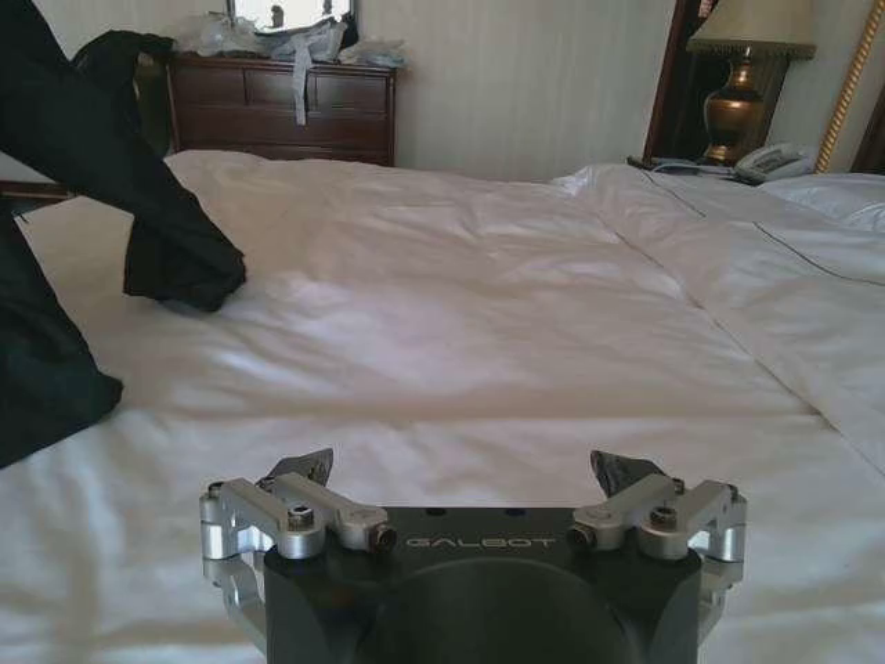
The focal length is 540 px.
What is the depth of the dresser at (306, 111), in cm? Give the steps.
Actual size ~ 115.6 cm
Edge pixels: (171, 101), (394, 118)
Apparent size = sqrt((394 - 171)**2 + (118 - 101)**2) = 224 px
Distance from the camera = focal length * actual size / apparent size = 540 * 115.6 / 224 = 278.7 cm
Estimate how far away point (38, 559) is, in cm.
30.7
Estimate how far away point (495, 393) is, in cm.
49.5
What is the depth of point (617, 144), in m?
3.425
